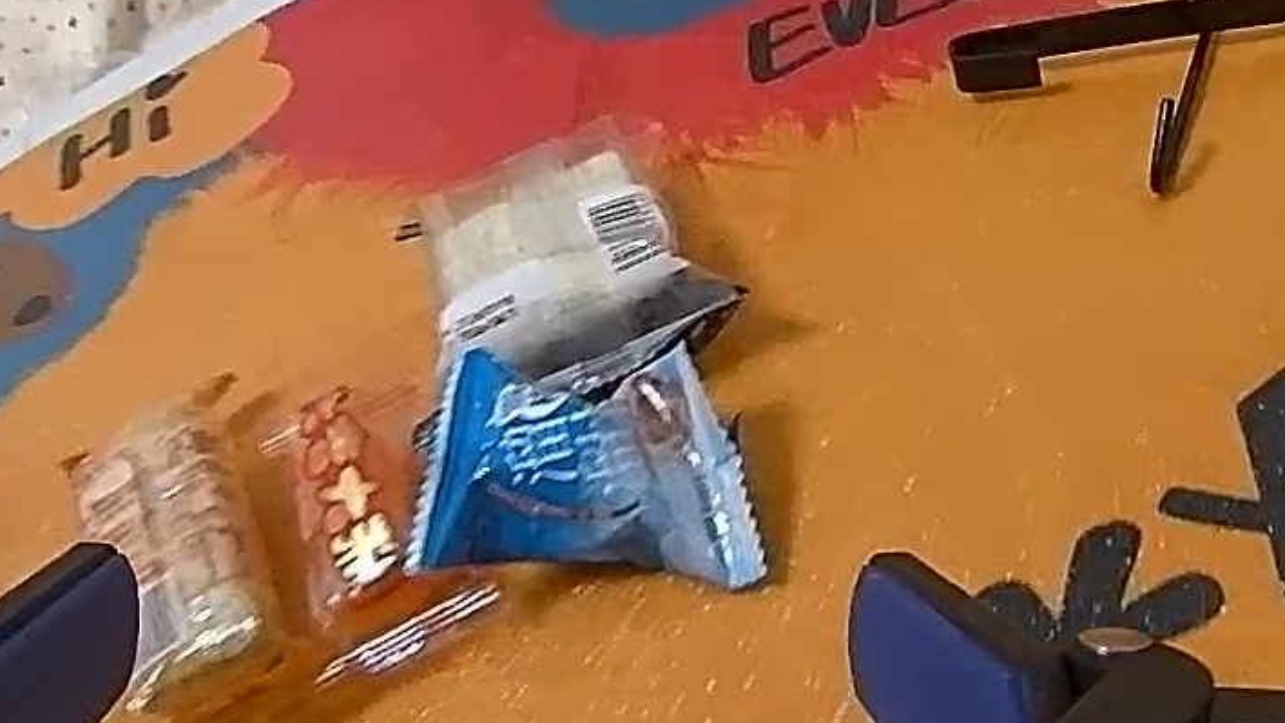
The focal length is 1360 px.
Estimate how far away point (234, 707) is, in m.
0.249
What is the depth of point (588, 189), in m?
0.295
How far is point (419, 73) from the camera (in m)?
0.421
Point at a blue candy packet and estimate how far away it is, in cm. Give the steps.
Location: (537, 473)
Endpoints: (430, 451), (741, 469)
Span in pixels = √((741 − 430)² + (469 − 451)²) = 312 px
Real span ≈ 5.7 cm
Distance = focal length × real span / span in pixels = 1360 × 5.7 / 312 = 24.8 cm
